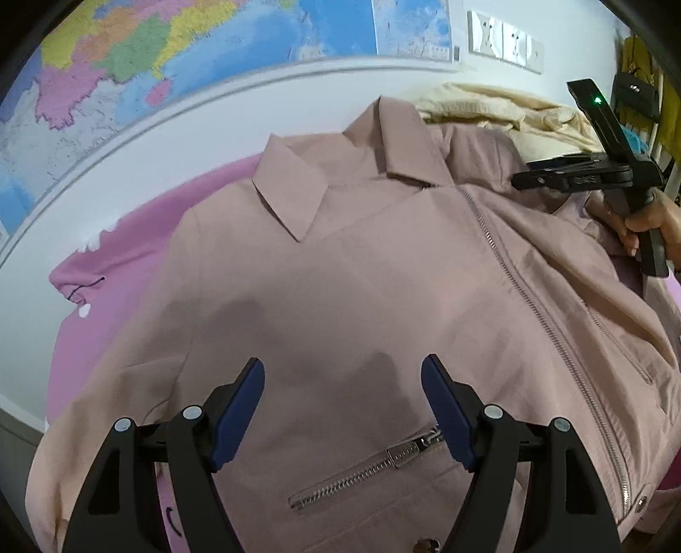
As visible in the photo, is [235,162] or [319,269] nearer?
[319,269]

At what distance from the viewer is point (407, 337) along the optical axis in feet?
0.507

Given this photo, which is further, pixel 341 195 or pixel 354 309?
pixel 341 195

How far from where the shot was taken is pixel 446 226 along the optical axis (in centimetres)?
20.3

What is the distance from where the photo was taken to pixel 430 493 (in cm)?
10.4

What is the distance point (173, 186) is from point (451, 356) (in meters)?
0.365

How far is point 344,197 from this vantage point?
0.246 meters

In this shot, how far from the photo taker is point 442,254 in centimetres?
18.7

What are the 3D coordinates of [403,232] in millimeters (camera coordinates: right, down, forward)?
(51, -47, 199)

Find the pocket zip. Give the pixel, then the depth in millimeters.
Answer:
(367, 472), 116 millimeters

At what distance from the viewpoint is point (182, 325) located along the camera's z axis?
17.5 cm

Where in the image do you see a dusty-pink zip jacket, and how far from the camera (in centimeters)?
(361, 277), 17.8 centimeters

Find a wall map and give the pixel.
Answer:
(213,50)

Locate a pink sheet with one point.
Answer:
(106, 319)

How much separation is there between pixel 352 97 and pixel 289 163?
0.467 feet

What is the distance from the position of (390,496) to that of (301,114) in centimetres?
38.4

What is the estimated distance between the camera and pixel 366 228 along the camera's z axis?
201 millimetres

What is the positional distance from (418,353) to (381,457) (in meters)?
0.065

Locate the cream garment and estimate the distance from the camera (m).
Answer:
(490,101), 0.261 m

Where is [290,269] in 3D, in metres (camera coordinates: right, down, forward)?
(-0.035, -0.015, 0.186)

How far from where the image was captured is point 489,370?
142 millimetres

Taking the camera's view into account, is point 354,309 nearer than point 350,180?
Yes
